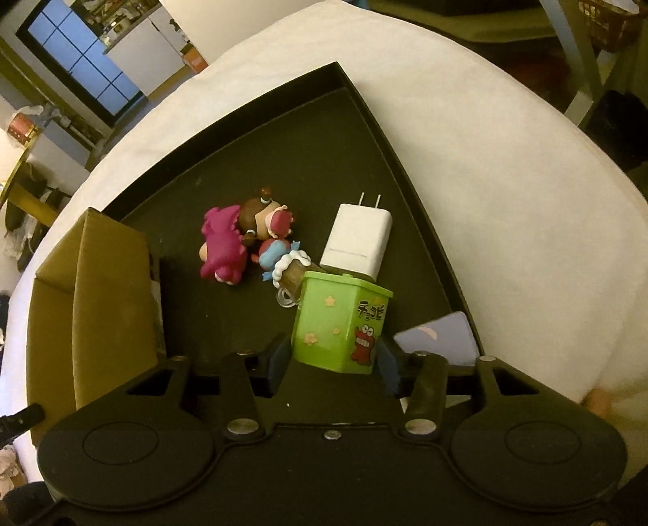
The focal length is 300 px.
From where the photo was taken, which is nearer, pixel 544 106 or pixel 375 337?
pixel 375 337

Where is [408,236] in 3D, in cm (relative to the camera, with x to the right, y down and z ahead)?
(5.0, -2.0, 19.5)

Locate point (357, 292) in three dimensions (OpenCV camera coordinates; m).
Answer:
(0.011, 0.011, 0.129)

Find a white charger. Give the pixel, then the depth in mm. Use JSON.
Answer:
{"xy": [359, 239], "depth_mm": 189}

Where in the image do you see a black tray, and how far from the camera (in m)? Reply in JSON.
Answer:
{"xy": [242, 153], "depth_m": 0.290}

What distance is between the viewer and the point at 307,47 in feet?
1.211

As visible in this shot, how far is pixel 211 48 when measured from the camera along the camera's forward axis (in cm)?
113.2

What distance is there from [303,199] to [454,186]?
11.6 cm

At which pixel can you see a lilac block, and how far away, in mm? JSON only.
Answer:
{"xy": [438, 340], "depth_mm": 127}

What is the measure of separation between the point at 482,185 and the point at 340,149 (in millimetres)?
121

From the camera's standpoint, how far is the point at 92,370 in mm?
145

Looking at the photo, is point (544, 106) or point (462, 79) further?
point (462, 79)

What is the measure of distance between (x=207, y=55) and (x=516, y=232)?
5.325 feet

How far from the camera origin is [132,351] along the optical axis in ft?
0.601

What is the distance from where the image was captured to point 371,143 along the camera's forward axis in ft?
0.769

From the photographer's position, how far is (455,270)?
0.556 ft

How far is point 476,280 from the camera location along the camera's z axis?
0.162 m

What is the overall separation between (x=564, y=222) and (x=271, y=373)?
7.40 inches

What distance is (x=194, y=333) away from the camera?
0.744ft

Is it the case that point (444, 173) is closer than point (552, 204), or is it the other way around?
point (552, 204)
